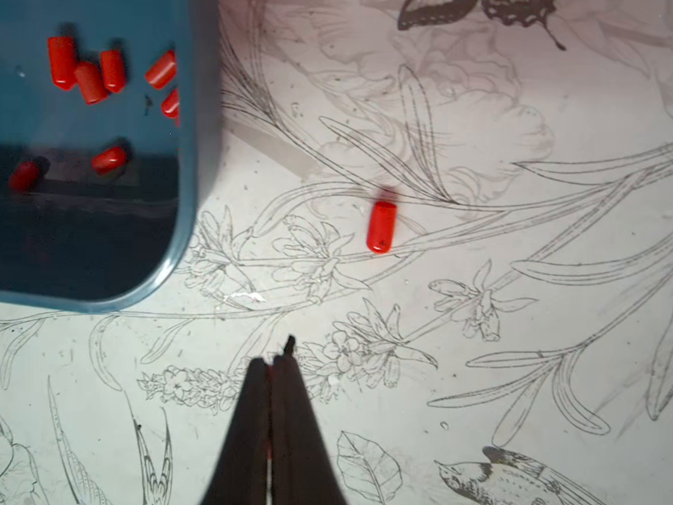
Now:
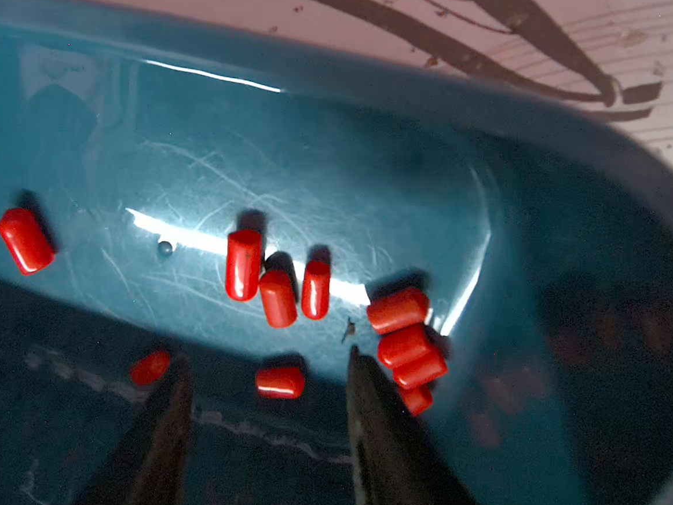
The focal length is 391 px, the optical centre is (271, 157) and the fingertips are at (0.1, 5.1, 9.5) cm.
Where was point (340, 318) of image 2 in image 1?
[138, 94]
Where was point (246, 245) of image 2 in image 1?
[62, 44]
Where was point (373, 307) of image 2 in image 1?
[150, 70]
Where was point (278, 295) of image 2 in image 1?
[86, 74]
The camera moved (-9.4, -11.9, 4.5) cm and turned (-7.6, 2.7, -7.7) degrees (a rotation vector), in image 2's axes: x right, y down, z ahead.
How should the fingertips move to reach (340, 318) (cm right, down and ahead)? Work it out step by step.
In image 1: (138, 94)
Lens distortion: small
Corrected for the turn = (138, 94) rotated by (7.6, -2.7, 7.7) degrees = (126, 18)
Disparity in y = 18 - 318 = -300 px
Pixels from centre = 18 - 157 = -139 px
Depth = (focal length * move down - pixels from centre * move ahead) / disparity = (391 * (-11.9) - (-139) * 4.5) / (-300) = (-4652.9 - (-625.5)) / (-300) = -4027.4 / (-300) = 13.4 cm
Right of the camera ~ 2.4 cm
Down from the camera ~ 5.1 cm
Offset = (right, down, depth) - fingertips = (2.4, 5.1, 13.4) - (0.1, 5.1, 9.5) = (2.3, 0.0, 3.9) cm
Between the fingers? no
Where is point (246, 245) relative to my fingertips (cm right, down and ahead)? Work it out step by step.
In image 1: (62, 44)
Lens distortion: small
Corrected for the turn = (62, 44) rotated by (7.6, -2.7, 7.7) degrees = (48, -50)
Disparity in y = -50 - 245 = -295 px
Pixels from centre = -50 - 157 = -207 px
Depth = (focal length * move down - pixels from centre * move ahead) / disparity = (391 * (-11.9) - (-207) * 4.5) / (-295) = (-4652.9 - (-931.5)) / (-295) = -3721.4 / (-295) = 12.6 cm
Right of the camera ~ -0.8 cm
Down from the camera ~ 2.6 cm
Offset = (right, down, depth) - fingertips = (-0.8, 2.6, 12.6) - (0.1, 5.1, 9.5) = (-0.9, -2.5, 3.1) cm
Between the fingers? no
